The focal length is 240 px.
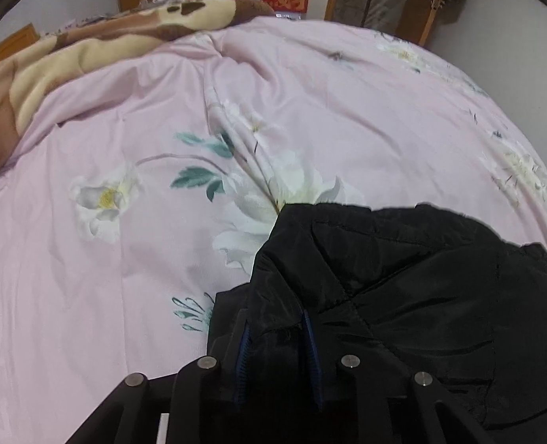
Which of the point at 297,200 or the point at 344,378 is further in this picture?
the point at 297,200

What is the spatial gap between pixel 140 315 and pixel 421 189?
0.875 feet

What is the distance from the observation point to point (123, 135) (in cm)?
22.5

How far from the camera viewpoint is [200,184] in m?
0.181

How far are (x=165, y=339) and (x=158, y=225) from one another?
8.2 centimetres

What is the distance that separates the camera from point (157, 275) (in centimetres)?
15.8

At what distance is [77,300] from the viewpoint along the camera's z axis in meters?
0.147

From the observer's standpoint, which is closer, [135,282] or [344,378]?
[344,378]

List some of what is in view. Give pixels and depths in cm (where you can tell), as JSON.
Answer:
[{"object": "brown patterned blanket", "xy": [84, 44]}, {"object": "pink floral duvet", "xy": [124, 273], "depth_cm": 15.9}, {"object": "black padded jacket", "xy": [420, 293]}]

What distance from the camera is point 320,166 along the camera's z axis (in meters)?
0.205

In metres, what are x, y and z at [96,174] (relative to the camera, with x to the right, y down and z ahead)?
(-0.178, -0.054, 0.195)

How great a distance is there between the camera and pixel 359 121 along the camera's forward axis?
24.6cm

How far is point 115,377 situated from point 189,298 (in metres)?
0.091

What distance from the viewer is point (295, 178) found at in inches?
7.62

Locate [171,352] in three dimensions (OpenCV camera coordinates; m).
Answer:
(-0.070, 0.086, 0.137)

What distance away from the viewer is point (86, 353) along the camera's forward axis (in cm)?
12.8

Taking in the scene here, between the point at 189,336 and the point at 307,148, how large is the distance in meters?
0.182

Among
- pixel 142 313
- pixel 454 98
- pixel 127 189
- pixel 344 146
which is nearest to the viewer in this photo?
pixel 142 313
